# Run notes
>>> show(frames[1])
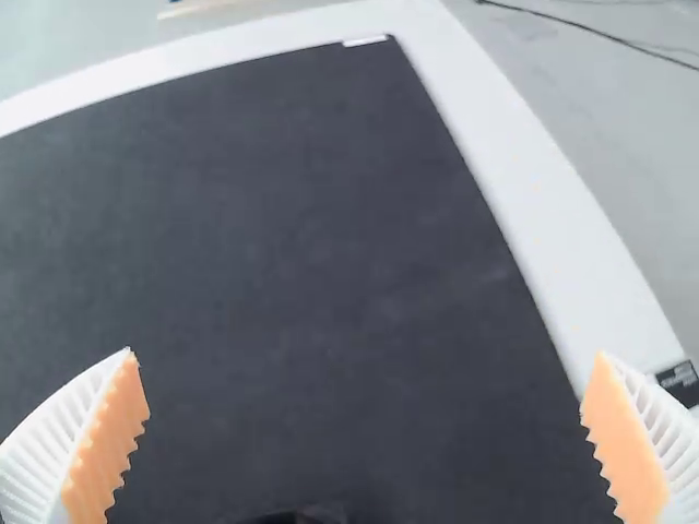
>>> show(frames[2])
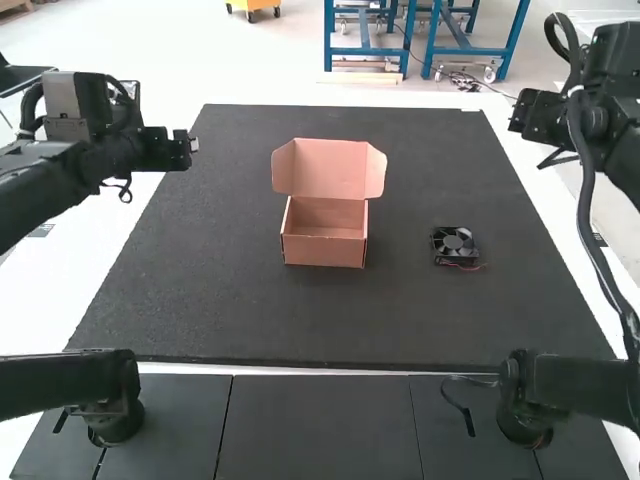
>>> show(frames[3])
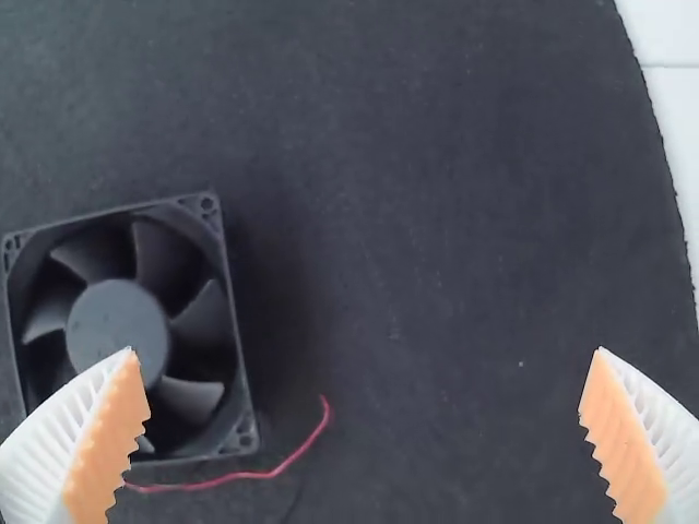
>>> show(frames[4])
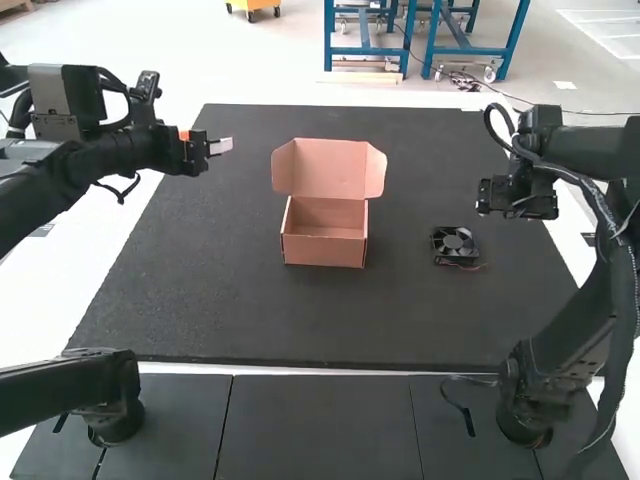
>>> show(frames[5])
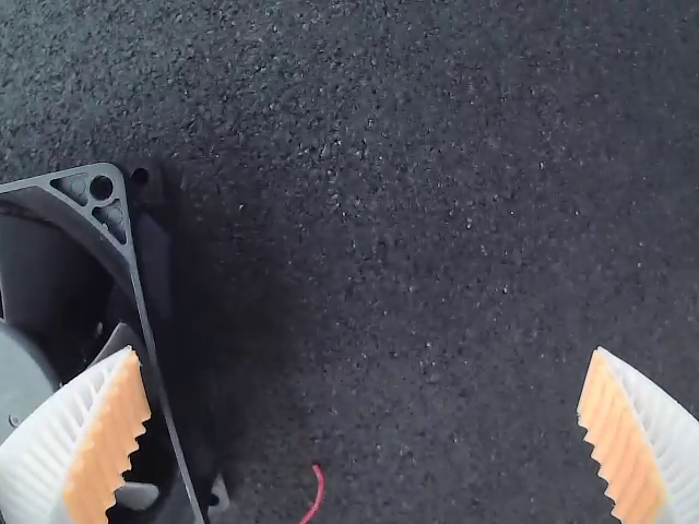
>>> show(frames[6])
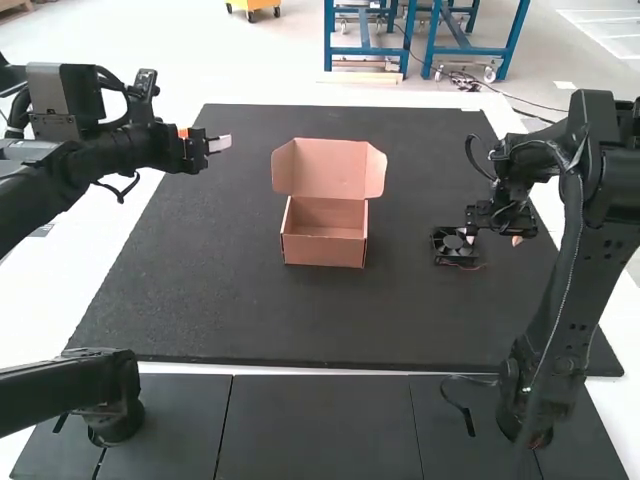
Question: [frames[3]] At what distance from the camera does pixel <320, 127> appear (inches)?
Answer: The camera is 9.6 inches from pixel <320, 127>.

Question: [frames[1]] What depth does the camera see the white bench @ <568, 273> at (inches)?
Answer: The camera is 21.9 inches from the white bench @ <568, 273>.

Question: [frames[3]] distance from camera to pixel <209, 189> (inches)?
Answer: Somewhere near 9.4 inches.

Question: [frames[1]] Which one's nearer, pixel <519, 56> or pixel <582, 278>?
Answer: Pixel <582, 278> is closest.

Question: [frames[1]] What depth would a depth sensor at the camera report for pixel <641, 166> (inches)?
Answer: 26.5 inches from the camera.

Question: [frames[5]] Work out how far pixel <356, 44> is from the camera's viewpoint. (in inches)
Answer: 5.2 inches from the camera.

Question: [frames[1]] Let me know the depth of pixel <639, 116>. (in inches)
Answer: Around 29.3 inches.

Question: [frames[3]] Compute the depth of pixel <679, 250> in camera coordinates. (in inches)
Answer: Somewhere near 9.9 inches.

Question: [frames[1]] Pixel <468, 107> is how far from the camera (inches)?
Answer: The depth is 29.0 inches.

